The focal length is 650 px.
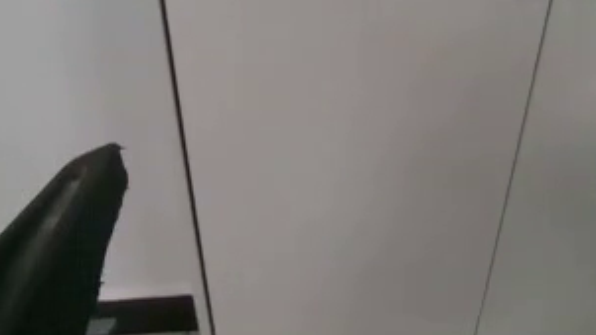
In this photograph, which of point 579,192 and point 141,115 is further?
point 141,115

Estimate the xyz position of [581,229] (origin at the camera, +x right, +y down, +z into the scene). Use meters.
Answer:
(0.214, 0.047, 0.478)

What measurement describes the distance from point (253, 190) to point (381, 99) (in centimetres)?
10.5

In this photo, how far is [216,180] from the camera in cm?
42.7

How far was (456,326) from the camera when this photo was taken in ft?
1.733

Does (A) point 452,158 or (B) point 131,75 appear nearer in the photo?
(A) point 452,158

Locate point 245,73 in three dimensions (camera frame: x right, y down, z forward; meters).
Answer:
(-0.030, -0.055, 0.384)

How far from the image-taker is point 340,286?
49.4 cm

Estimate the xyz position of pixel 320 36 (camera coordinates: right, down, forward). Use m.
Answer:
(0.013, -0.075, 0.373)

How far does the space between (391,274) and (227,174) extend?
155 millimetres

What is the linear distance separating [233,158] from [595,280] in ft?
1.031

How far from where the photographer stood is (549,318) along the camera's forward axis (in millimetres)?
534

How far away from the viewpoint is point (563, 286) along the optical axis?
1.682ft

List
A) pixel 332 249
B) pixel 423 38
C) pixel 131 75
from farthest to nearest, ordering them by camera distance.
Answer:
pixel 131 75
pixel 332 249
pixel 423 38

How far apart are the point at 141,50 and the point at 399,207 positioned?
0.972ft

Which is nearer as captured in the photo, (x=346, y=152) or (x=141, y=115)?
(x=346, y=152)

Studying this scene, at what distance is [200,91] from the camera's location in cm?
38.8

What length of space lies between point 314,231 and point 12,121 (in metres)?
0.350

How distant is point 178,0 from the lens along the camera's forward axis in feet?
1.164

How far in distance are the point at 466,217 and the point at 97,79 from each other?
36.6cm

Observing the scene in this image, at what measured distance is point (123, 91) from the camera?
62.6cm

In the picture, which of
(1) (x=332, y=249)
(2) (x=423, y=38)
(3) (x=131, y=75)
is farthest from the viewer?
(3) (x=131, y=75)

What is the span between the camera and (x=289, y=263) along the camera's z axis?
47.7 centimetres
